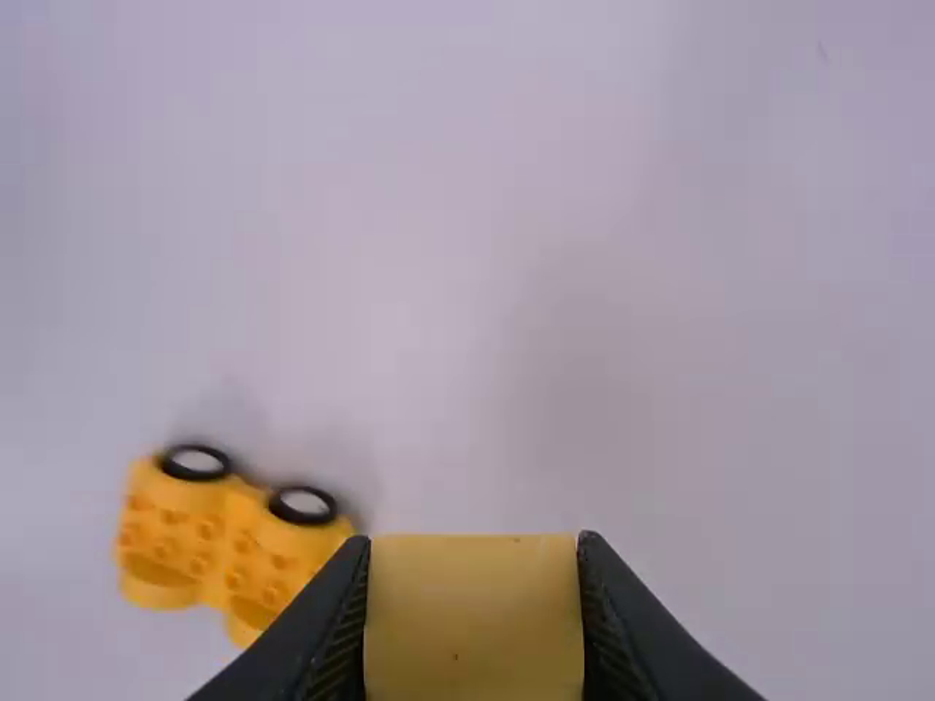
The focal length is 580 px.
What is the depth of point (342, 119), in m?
0.214
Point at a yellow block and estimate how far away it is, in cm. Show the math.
Position in the image: (472, 614)
Edges: (367, 618), (580, 618)
Span in pixels = 580 - 367 = 213 px
True span ≈ 3.1 cm
Depth = focal length × true span / span in pixels = 580 × 3.1 / 213 = 8.4 cm
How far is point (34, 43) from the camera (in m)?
0.226
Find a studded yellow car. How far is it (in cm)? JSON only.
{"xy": [219, 541], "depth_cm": 22.1}
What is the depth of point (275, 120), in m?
0.217
